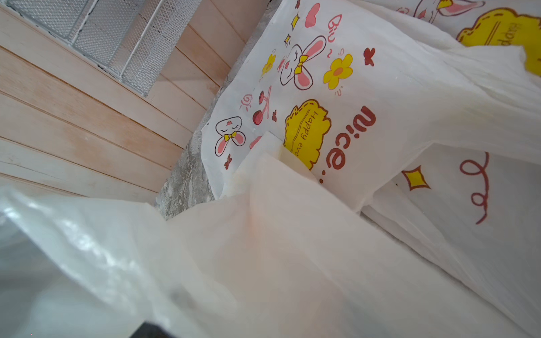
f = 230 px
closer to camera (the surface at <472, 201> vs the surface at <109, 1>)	the surface at <472, 201>
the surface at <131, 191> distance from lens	57.1 cm
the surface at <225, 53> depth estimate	56.9 cm
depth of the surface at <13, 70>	38.2 cm
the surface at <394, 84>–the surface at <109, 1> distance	45.1 cm
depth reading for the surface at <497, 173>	16.8 cm
